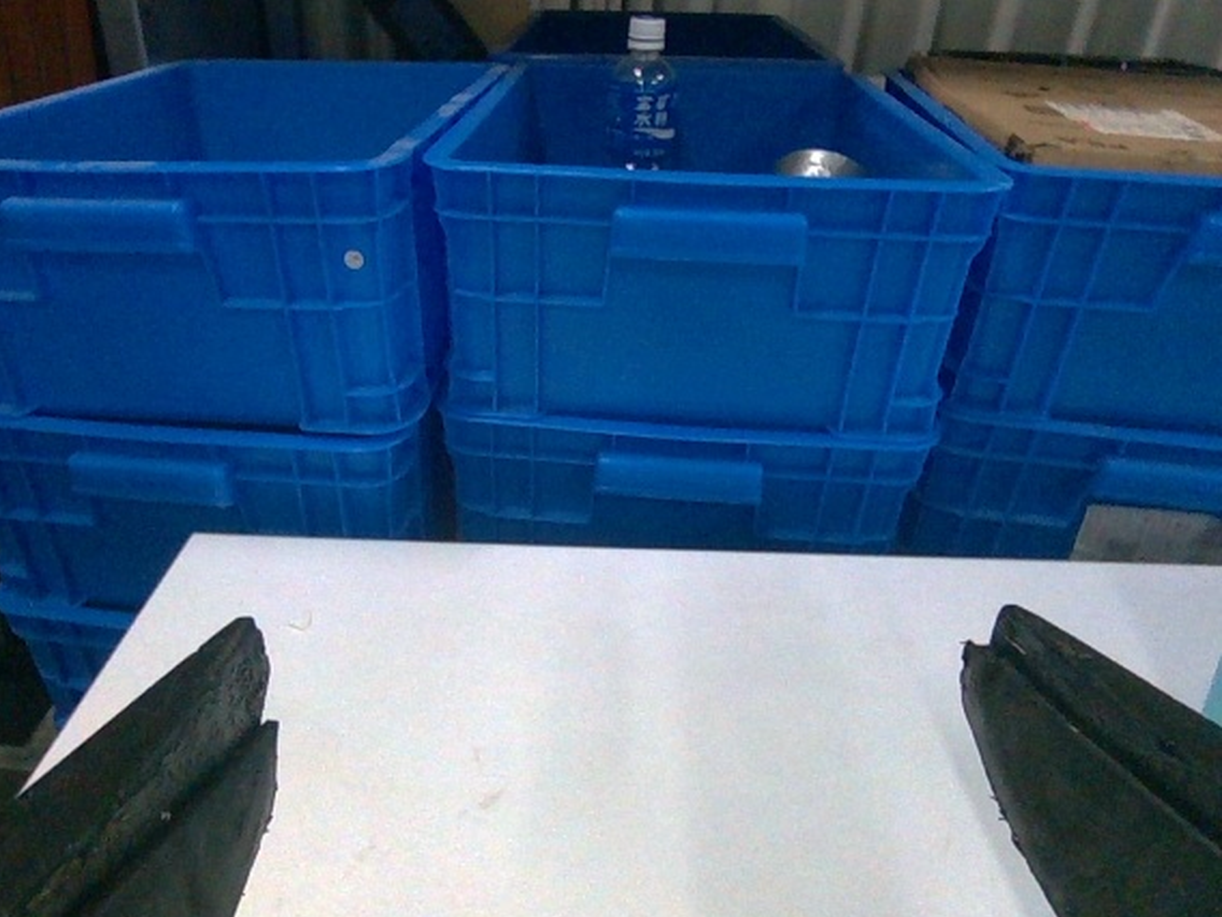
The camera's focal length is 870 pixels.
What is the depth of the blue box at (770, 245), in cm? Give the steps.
True span ≈ 29.0 cm
Opposite edges: (449, 232), (974, 254)
Span in pixels = √((974 − 449)² + (254 − 232)²) = 525 px
Depth = focal length × true span ÷ span in pixels = 870 × 29.0 ÷ 525 = 48.1 cm
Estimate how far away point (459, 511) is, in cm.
60.3
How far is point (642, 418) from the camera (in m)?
0.544
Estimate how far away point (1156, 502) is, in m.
0.561
